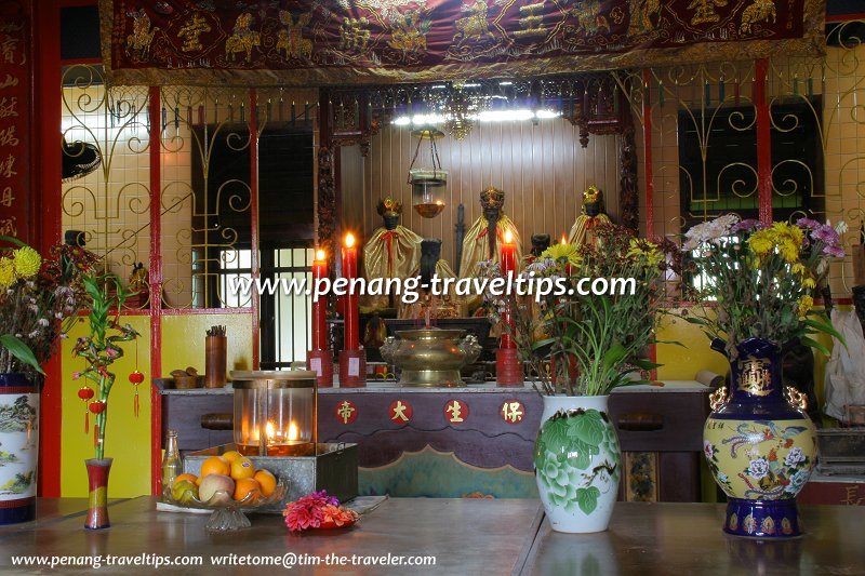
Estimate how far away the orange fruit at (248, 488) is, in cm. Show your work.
Opposite edges: (234, 491), (260, 491)
Actual size ≈ 5.1 cm
Size in the image = 260 − 234 = 26 px
Focal length ≈ 940 px
Distance = focal length × actual size ÷ size in the image = 940 × 5.1 ÷ 26 = 184.4 cm
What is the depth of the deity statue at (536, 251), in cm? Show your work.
Opposite edges: (537, 233), (529, 264)
Actual size ≈ 27.3 cm
Size in the image = √((537 − 529)² + (264 − 233)²) = 32 px
Distance = focal length × actual size ÷ size in the image = 940 × 27.3 ÷ 32 = 801.9 cm
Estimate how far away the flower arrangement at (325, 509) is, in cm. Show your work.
Opposite edges: (284, 522), (358, 515)
Actual size ≈ 14.1 cm
Size in the image = √((358 − 284)² + (522 − 515)²) = 74 px
Distance = focal length × actual size ÷ size in the image = 940 × 14.1 ÷ 74 = 179.1 cm
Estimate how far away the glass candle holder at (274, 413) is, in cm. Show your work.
Opposite edges: (232, 413), (317, 413)
Actual size ≈ 19.8 cm
Size in the image = 317 − 232 = 85 px
Distance = focal length × actual size ÷ size in the image = 940 × 19.8 ÷ 85 = 219.0 cm
